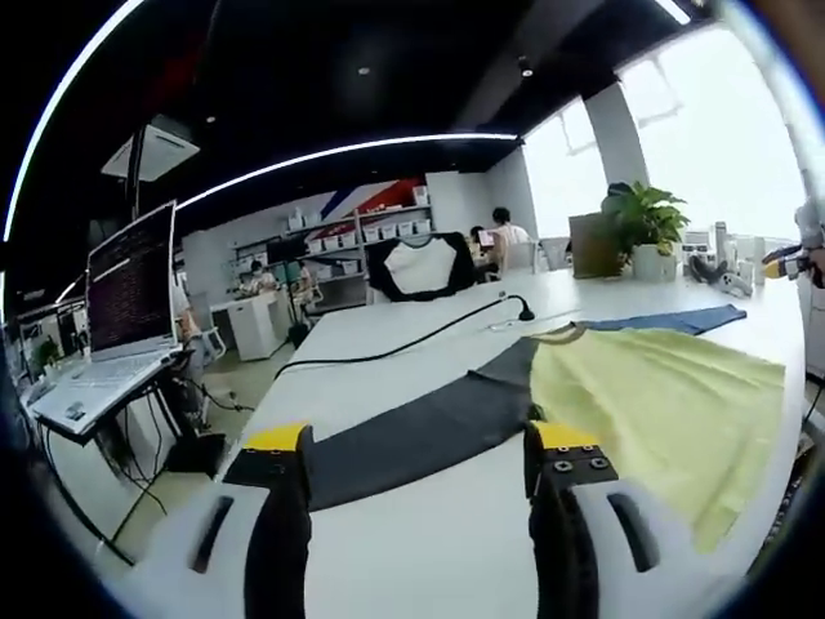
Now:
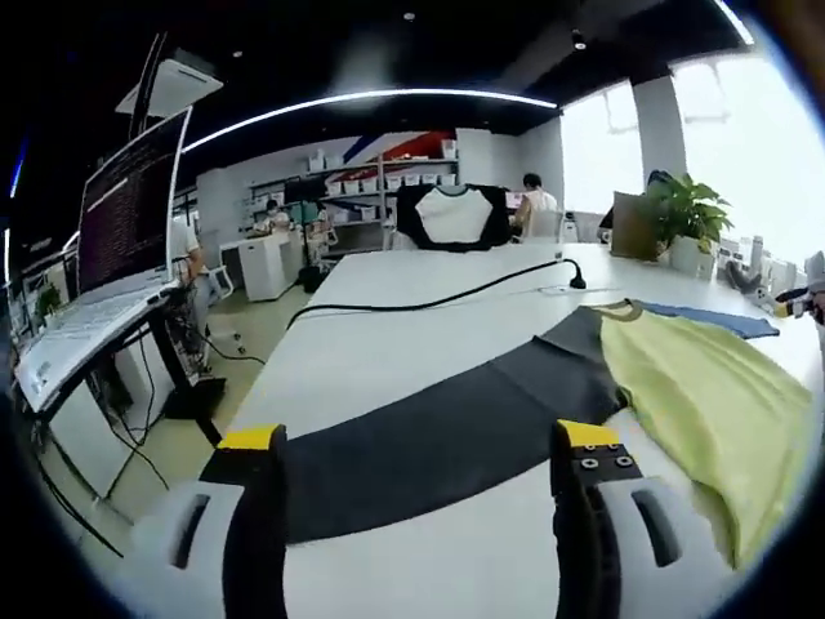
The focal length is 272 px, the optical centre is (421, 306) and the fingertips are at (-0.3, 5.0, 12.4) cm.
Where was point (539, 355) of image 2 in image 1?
[470, 386]
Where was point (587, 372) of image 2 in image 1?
[509, 395]
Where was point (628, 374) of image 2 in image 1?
[549, 393]
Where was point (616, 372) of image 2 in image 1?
[537, 393]
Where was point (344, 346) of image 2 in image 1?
[318, 392]
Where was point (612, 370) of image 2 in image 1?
[533, 392]
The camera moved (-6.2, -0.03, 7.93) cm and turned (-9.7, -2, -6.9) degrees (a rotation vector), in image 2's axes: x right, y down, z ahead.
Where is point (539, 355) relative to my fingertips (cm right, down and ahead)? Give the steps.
Same point in image 1: (470, 386)
Lens distortion: too large to triangulate
Depth by eye ~ 27.3 cm
Right of the camera ~ 12.8 cm
Down from the camera ~ 5.3 cm
Offset = (right, down, depth) - fingertips = (12.8, 5.3, 27.3) - (-0.3, 5.0, 12.4) = (13.1, 0.3, 14.9) cm
Between the fingers? no
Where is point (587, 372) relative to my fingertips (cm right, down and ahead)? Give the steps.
Same point in image 1: (509, 395)
Lens distortion: too large to triangulate
Depth by eye ~ 23.1 cm
Right of the camera ~ 16.6 cm
Down from the camera ~ 6.6 cm
Offset = (right, down, depth) - fingertips = (16.6, 6.6, 23.1) - (-0.3, 5.0, 12.4) = (16.9, 1.6, 10.7) cm
Between the fingers? no
